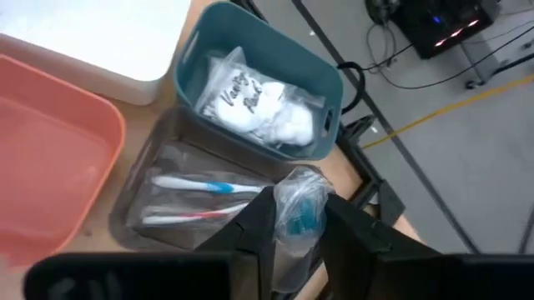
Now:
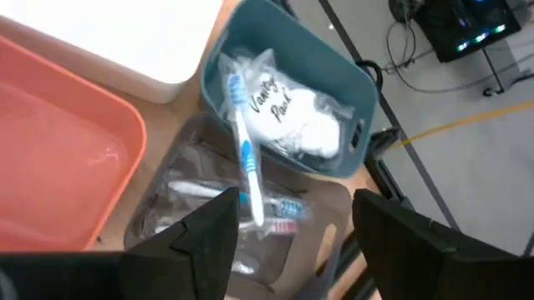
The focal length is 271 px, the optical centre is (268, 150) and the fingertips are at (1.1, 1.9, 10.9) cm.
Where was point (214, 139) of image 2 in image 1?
[192, 134]
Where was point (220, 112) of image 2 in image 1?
[197, 107]
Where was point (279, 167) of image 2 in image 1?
[258, 157]
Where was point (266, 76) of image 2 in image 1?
[237, 72]
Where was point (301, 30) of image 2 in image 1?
[267, 28]
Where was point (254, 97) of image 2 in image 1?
[227, 91]
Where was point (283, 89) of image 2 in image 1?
[253, 82]
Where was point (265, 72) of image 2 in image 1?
[237, 68]
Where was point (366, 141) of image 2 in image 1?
[337, 124]
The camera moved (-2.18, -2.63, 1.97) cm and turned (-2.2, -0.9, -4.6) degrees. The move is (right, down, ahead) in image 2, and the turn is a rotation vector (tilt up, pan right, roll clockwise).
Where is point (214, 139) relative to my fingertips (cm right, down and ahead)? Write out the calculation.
Same point in image 1: (192, 134)
Lens distortion: small
Without the rotation = (192, 134) rotated by (2.2, 0.9, 4.6) degrees = (198, 118)
Disparity in y = 118 - 139 = -21 px
Pixels from centre = 118 - 150 = -32 px
Depth = (focal length · move down - pixels from centre · move ahead) / disparity = (271 · (-2.63) - (-32) · 1.97) / (-21) = (-712.73 - (-63.04)) / (-21) = -649.69 / (-21) = 30.9 cm
Right of the camera = (x - centre x) · depth / focal length = (214 - 268) · 30.9 / 271 = -6.2 cm
Down from the camera = (y - centre y) · depth / focal length = (139 - 150) · 30.9 / 271 = -1.3 cm
From the fingertips = (right, down, depth) - fingertips = (-6.2, -1.3, 30.9) - (1.1, 1.9, 10.9) = (-7.3, -3.2, 20.0) cm
Would the fingertips close on that exact spot? no
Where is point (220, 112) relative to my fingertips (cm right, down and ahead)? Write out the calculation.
Same point in image 1: (197, 107)
Lens distortion: small
Without the rotation = (197, 107) rotated by (2.2, 0.9, 4.6) degrees = (205, 91)
Disparity in y = 91 - 112 = -21 px
Pixels from centre = 91 - 150 = -59 px
Depth = (focal length · move down - pixels from centre · move ahead) / disparity = (271 · (-2.63) - (-59) · 1.97) / (-21) = (-712.73 - (-116.23)) / (-21) = -596.5 / (-21) = 28.4 cm
Right of the camera = (x - centre x) · depth / focal length = (220 - 268) · 28.4 / 271 = -5.0 cm
Down from the camera = (y - centre y) · depth / focal length = (112 - 150) · 28.4 / 271 = -4.0 cm
From the fingertips = (right, down, depth) - fingertips = (-5.0, -4.0, 28.4) - (1.1, 1.9, 10.9) = (-6.1, -5.9, 17.5) cm
Would the fingertips close on that exact spot? no
